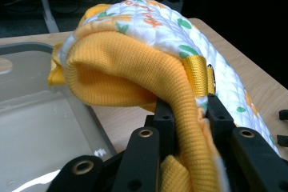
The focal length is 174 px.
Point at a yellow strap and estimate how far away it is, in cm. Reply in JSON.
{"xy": [198, 74], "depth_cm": 8.6}
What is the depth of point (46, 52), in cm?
23.4
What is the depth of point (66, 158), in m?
0.224
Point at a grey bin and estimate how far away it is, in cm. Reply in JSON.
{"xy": [35, 116], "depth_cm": 24.7}
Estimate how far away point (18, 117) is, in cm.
24.0
